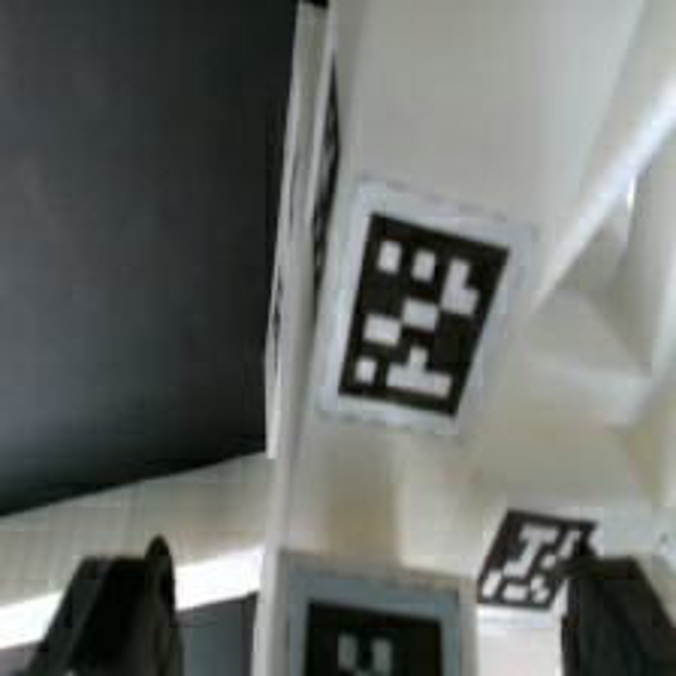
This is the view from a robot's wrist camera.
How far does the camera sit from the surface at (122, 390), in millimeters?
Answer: Approximately 213 millimeters
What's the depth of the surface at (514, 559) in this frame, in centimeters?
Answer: Approximately 10.1 centimeters
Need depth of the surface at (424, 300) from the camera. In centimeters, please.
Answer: Approximately 6.9 centimeters
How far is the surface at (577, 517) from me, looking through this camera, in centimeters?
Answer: Approximately 9.6 centimeters
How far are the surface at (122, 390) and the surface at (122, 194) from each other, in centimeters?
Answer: Approximately 6.1 centimeters
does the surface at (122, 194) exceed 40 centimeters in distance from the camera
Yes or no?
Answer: No
